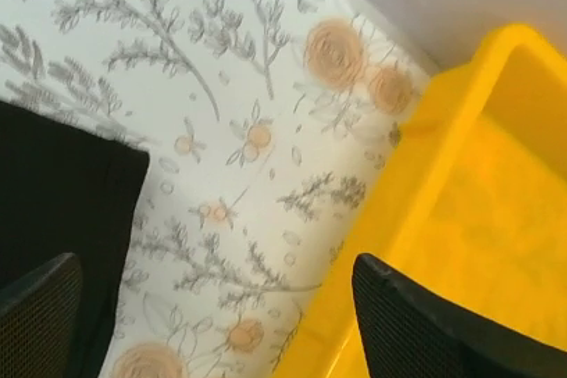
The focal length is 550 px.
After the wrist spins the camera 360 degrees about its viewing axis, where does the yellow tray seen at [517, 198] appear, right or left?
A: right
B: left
A

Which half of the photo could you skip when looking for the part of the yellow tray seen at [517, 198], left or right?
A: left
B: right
A

